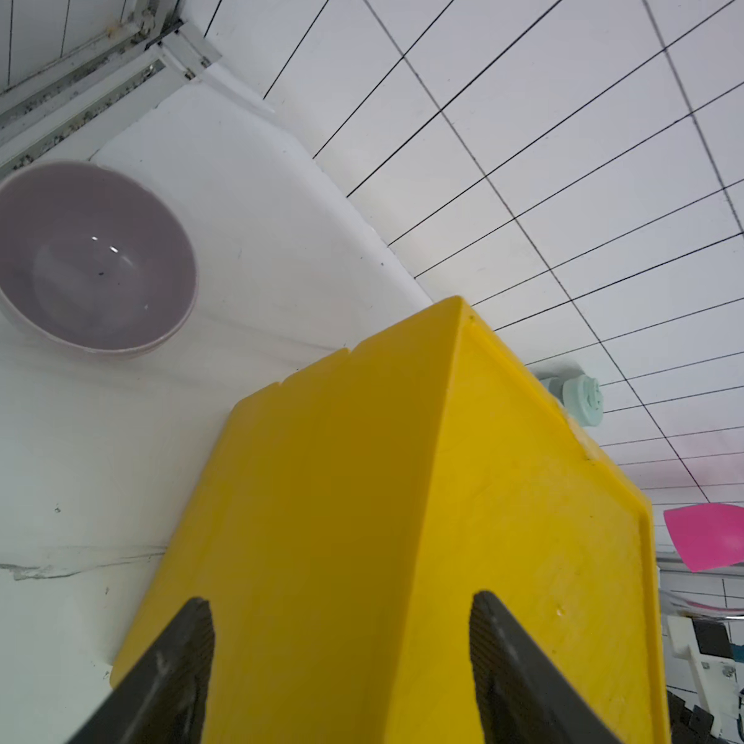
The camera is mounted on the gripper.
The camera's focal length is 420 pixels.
Wrist image vertical direction from the gripper axis for the bowl located at x=85, y=254: Up.
the bowl located at x=85, y=254 offset left or right of the gripper: Left by 17.2 cm.
